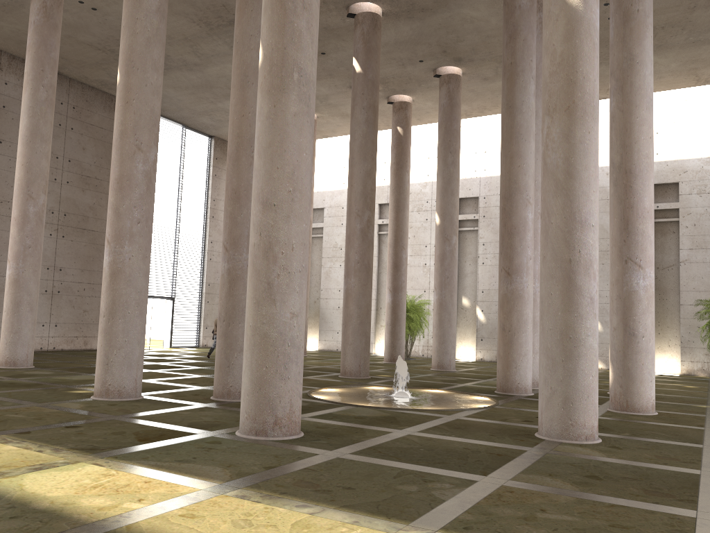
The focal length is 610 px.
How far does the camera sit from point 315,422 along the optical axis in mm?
9076

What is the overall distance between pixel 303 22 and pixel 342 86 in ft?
51.9

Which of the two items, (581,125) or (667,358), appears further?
(667,358)

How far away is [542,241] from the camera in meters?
8.86

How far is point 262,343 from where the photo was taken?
781 cm

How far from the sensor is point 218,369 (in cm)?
1125

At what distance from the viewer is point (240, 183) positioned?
11.5 m

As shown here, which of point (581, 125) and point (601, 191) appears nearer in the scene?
point (581, 125)

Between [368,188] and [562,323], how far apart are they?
9426mm

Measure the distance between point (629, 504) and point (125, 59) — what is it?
10.5 meters

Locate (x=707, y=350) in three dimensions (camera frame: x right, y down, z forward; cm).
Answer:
(1303, 309, 2272)

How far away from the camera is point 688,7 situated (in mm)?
17011

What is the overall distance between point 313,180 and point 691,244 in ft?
50.1

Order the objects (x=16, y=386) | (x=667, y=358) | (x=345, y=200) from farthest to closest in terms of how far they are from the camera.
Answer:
(x=345, y=200) → (x=667, y=358) → (x=16, y=386)

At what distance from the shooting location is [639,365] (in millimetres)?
11477

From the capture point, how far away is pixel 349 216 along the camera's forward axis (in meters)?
17.1

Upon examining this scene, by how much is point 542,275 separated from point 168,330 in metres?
22.4

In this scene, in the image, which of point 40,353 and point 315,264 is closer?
point 40,353

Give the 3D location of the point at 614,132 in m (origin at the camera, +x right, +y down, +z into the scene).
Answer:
(5.14, -2.64, 12.17)

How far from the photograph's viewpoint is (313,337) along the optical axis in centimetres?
3175

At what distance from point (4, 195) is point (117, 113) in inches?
516

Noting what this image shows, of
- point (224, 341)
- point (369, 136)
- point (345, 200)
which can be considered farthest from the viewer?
point (345, 200)

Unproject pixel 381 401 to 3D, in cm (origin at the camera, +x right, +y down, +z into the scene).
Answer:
(52, 261, 1189)
